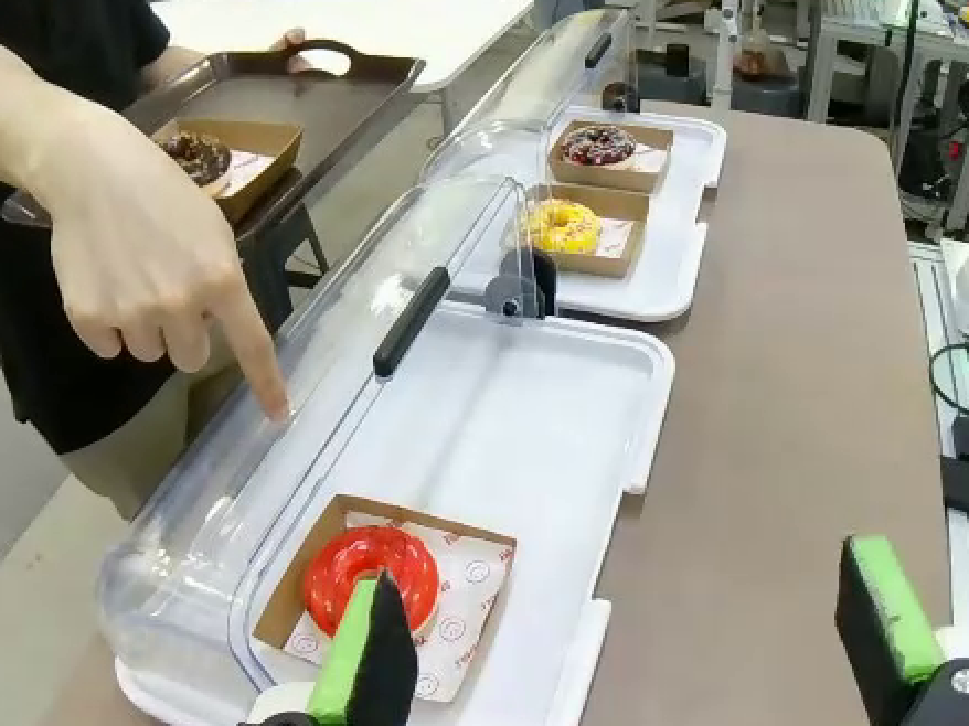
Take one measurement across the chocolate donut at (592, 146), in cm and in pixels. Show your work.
Real size ≈ 8.8 cm
Opposite edges: (563, 145), (634, 145)
Size in pixels = 634 - 563 = 71 px
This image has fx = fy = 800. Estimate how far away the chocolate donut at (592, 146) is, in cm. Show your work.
Distance = focal length × real size / size in pixels = 800 × 8.8 / 71 = 99.2 cm
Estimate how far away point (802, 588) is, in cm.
56.7
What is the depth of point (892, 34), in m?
2.110
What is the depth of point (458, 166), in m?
0.693
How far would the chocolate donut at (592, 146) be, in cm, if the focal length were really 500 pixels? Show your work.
Distance = focal length × real size / size in pixels = 500 × 8.8 / 71 = 62.0 cm
